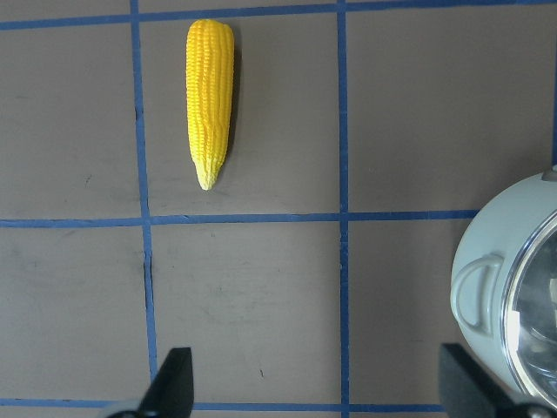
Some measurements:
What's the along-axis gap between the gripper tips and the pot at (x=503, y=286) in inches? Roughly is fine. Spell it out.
Seven inches.
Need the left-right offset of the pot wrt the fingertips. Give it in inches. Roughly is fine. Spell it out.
Right seven inches.
